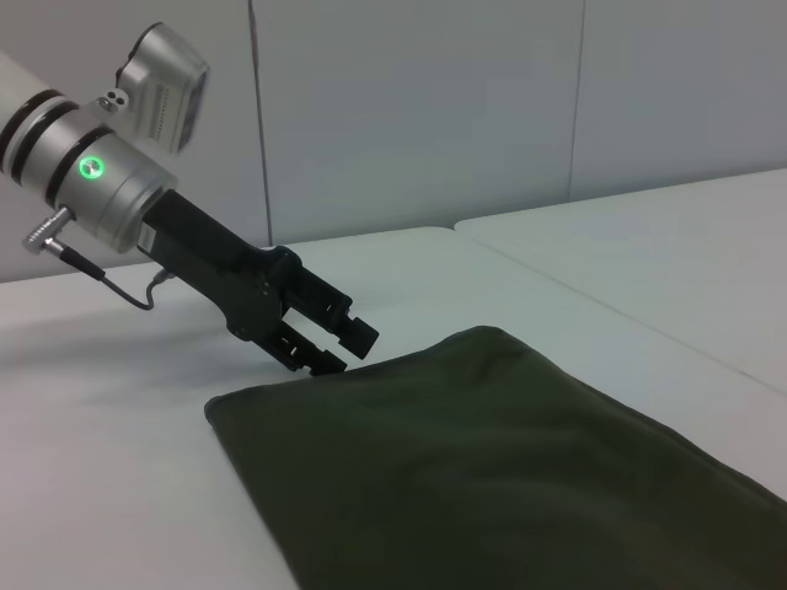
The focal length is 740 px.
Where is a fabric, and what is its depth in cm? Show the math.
Position in the image: (455, 466)
Edges: (231, 459), (712, 459)
Apparent size = 712 - 231 = 481 px
Physical size ≈ 25.8 cm
Distance from the camera = focal length × physical size / apparent size = 740 × 25.8 / 481 = 39.7 cm
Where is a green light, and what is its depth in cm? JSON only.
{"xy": [91, 166], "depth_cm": 44.8}
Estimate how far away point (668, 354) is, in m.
0.534
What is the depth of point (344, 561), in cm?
32.6
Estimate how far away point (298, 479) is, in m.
0.382
